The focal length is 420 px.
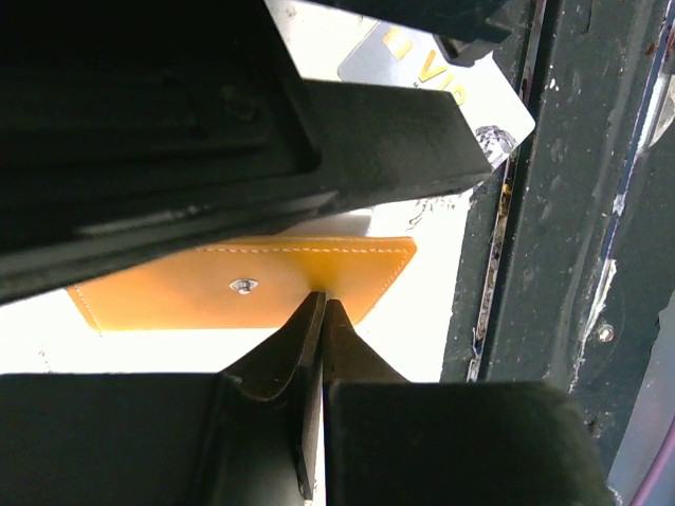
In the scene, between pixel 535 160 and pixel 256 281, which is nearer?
pixel 256 281

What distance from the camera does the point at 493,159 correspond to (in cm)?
19.5

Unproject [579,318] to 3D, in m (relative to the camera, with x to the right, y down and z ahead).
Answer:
(0.145, 0.039, 0.246)

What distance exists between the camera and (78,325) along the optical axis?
0.17m

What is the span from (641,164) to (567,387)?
0.14m

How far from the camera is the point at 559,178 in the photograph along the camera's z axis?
21.2 centimetres

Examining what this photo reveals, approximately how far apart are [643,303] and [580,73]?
0.495 ft

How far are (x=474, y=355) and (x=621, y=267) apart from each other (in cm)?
10.0

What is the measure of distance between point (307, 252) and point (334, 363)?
49mm

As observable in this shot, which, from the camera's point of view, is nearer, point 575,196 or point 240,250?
point 240,250

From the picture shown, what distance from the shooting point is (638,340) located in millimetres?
263

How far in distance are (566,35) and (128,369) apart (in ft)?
0.82

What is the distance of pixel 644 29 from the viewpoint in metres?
0.20

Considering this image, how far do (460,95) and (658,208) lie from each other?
144 millimetres

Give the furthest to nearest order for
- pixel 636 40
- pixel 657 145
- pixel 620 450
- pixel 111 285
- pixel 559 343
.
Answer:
pixel 620 450 > pixel 559 343 > pixel 657 145 > pixel 636 40 > pixel 111 285

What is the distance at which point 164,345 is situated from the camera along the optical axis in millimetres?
185

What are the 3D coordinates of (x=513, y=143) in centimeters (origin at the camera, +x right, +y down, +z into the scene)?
(8.4, -5.2, 19.5)

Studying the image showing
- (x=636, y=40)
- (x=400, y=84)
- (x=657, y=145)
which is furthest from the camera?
(x=657, y=145)

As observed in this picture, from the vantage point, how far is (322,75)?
16.5 centimetres

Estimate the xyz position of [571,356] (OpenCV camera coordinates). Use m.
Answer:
(0.146, 0.064, 0.255)

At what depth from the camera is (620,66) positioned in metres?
0.20

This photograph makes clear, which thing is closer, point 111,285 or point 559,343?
point 111,285

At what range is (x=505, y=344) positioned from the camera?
0.791ft
